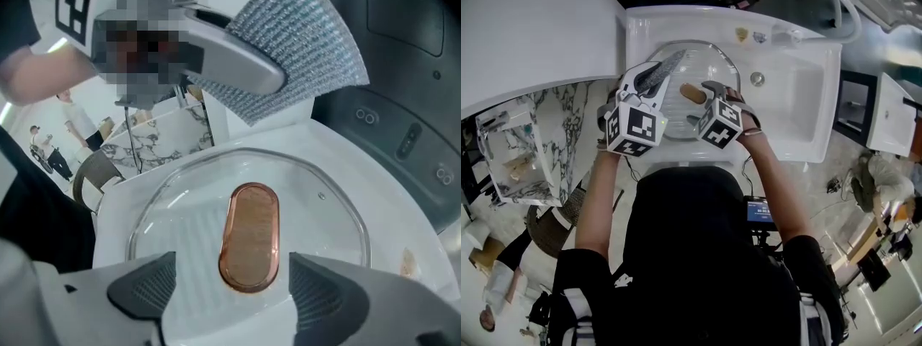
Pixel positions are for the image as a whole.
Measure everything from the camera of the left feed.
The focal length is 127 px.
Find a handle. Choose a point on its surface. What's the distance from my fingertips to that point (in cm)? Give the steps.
Where the fingertips would meet: at (221, 250), depth: about 10.7 cm
Handle: at (249, 236), depth: about 7.8 cm
Ahead = object depth - fingertip depth = 7.8 - 10.7 = -2.9 cm
Right of the fingertips: about 2.0 cm
Down from the fingertips: about -2.4 cm
Distance = sqrt(ahead^2 + right^2 + down^2) = sqrt((-2.9)^2 + 2.0^2 + (-2.4)^2) = 4.3 cm
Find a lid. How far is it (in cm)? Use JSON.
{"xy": [328, 225], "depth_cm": 15.7}
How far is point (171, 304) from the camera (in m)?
0.12
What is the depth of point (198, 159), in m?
0.22
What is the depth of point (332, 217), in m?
0.16
